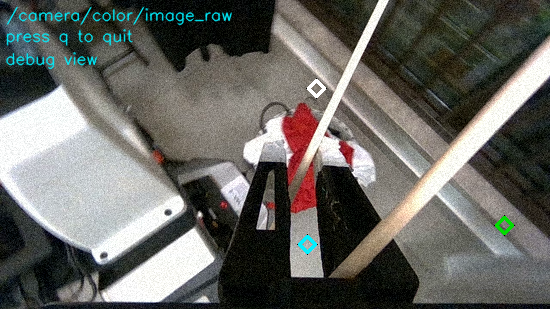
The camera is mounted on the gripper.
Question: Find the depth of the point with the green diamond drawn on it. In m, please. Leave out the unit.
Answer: 0.978

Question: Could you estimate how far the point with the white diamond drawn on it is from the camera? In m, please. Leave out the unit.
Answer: 1.405

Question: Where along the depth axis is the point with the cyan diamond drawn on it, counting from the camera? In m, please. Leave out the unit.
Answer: 1.216

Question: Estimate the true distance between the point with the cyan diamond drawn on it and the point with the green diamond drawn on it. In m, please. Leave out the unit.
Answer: 0.724

